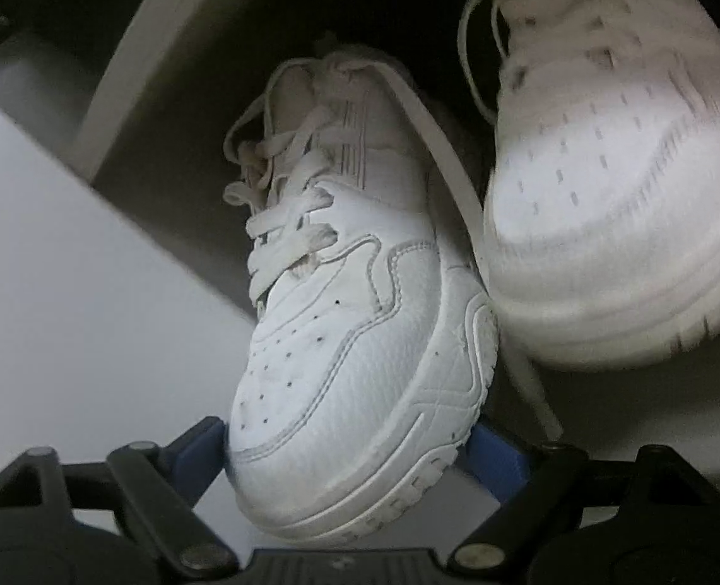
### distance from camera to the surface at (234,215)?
23.4cm

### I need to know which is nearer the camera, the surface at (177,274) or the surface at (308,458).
the surface at (308,458)

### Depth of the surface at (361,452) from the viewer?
10.8cm

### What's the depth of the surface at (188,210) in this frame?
21.8cm

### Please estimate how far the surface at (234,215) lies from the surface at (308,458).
15.8cm

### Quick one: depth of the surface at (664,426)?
27.1cm

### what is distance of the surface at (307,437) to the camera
10.9cm

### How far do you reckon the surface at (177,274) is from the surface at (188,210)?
3.4cm

